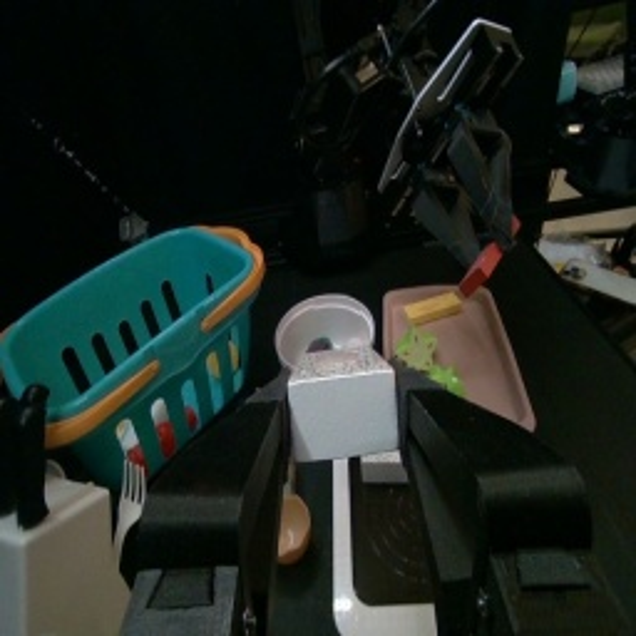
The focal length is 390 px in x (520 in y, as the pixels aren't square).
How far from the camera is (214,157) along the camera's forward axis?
2.502 ft

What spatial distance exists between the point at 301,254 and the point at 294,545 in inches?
17.31

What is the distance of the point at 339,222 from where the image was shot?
2.247ft

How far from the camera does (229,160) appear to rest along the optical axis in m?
0.77

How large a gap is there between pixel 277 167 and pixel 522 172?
474 millimetres

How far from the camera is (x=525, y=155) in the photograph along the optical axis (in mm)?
728

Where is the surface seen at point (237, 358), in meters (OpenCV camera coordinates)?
(-0.105, 0.037, 0.502)

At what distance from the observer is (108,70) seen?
699mm

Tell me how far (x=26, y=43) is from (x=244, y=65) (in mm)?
355

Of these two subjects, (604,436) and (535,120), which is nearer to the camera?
(604,436)

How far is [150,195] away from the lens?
79.7cm

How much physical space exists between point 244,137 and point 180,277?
270mm

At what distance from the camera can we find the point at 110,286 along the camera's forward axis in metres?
0.53

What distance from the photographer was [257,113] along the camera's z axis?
0.73 metres

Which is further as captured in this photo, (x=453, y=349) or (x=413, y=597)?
(x=453, y=349)

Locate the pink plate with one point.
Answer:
(505,373)

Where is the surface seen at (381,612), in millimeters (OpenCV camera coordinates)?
(49, 173, 306)

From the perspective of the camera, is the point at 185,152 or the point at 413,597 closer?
the point at 413,597
